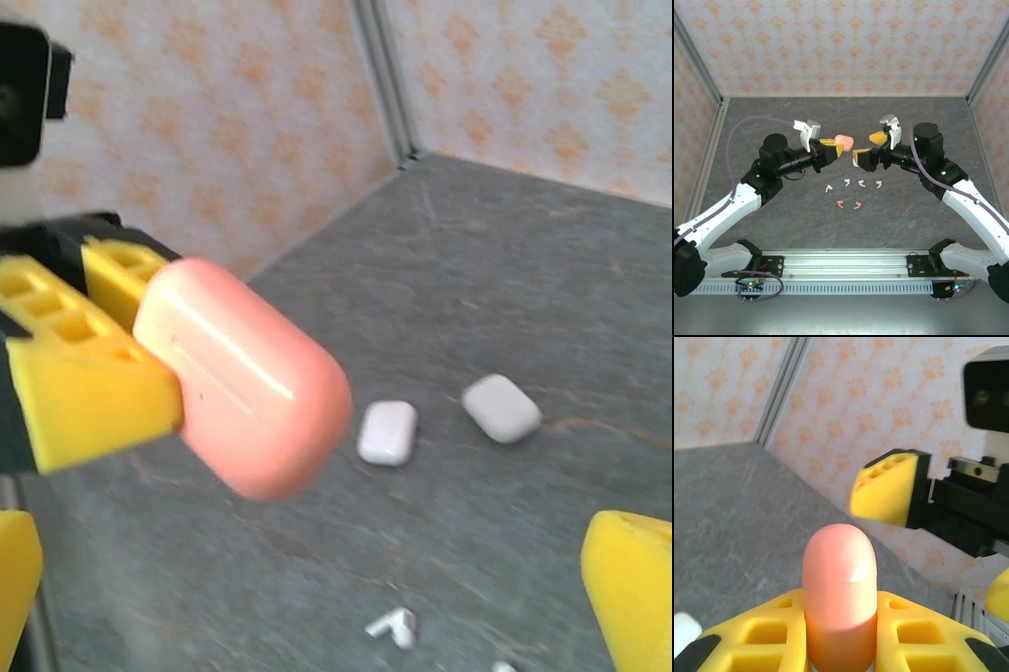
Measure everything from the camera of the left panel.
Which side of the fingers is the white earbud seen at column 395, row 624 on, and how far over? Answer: 2.2 in to the right
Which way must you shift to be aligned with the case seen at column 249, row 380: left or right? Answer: left
